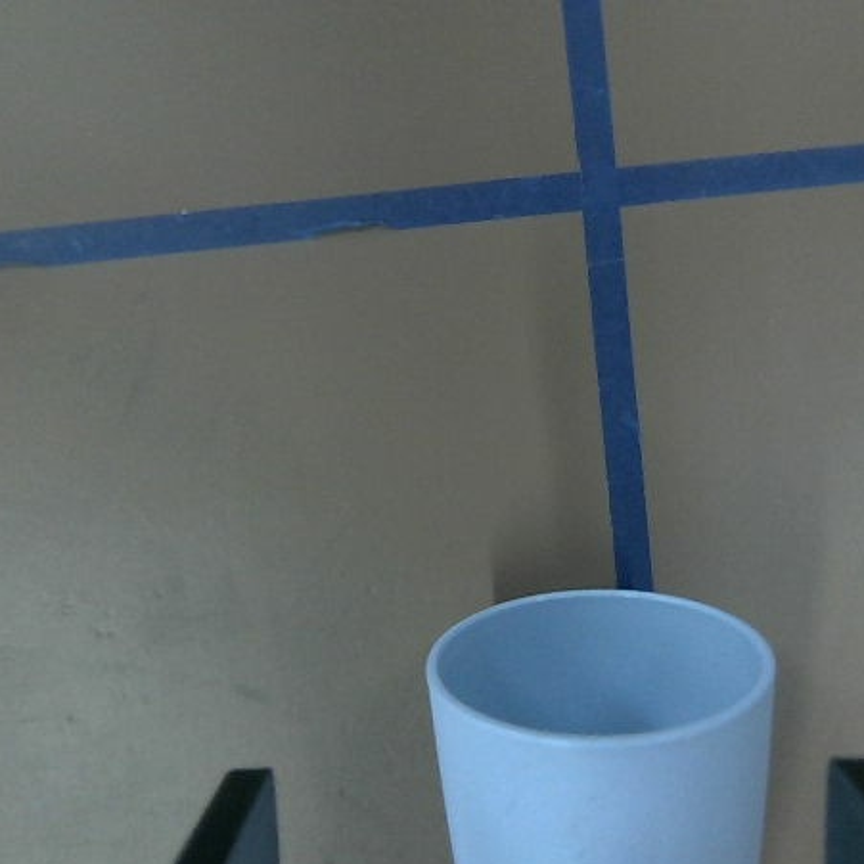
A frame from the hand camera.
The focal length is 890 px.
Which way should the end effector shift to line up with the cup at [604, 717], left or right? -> right
